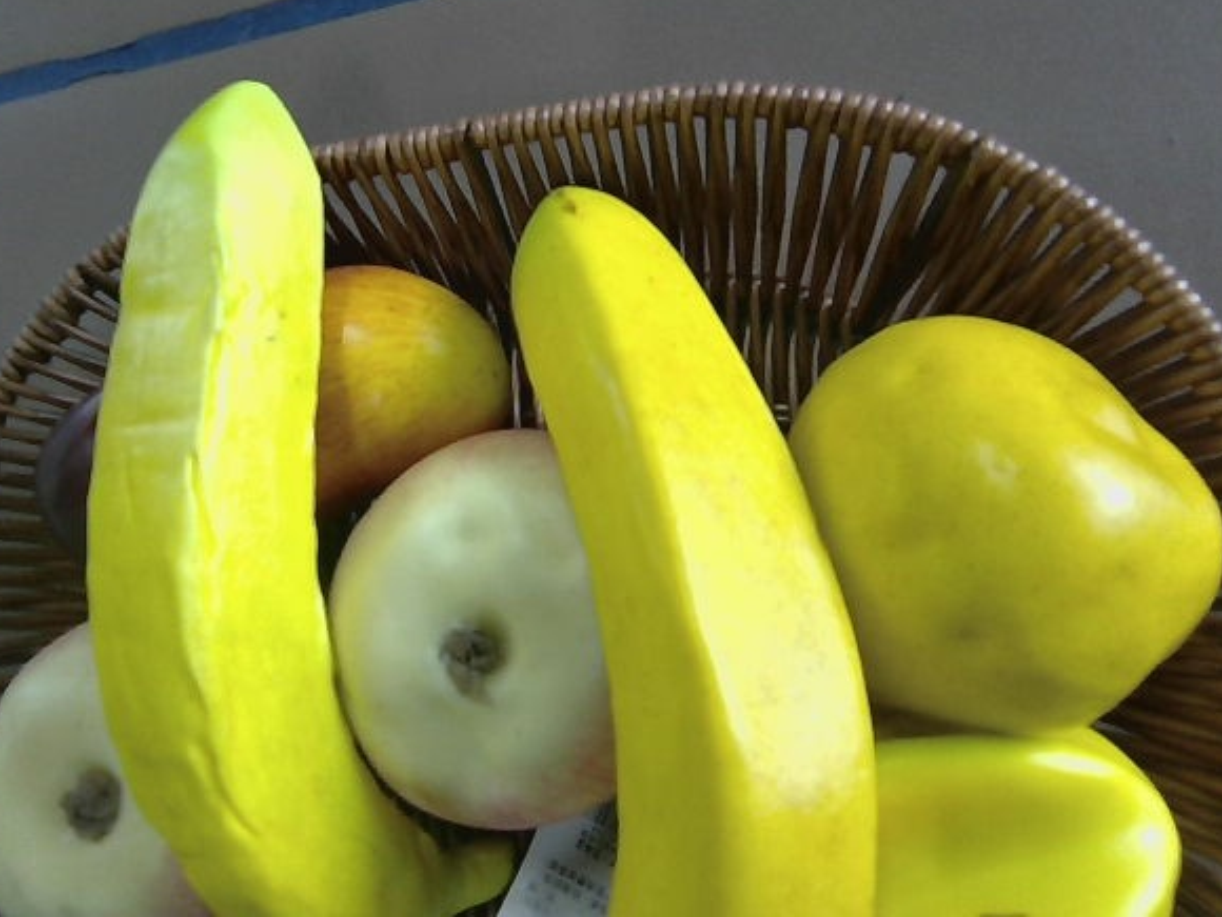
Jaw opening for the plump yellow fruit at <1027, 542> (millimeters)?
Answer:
63 millimeters
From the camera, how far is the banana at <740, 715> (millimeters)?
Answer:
138 millimeters
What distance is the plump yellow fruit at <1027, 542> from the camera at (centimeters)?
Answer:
15.1 centimeters
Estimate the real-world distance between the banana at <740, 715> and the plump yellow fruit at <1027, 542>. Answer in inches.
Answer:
2.1 inches
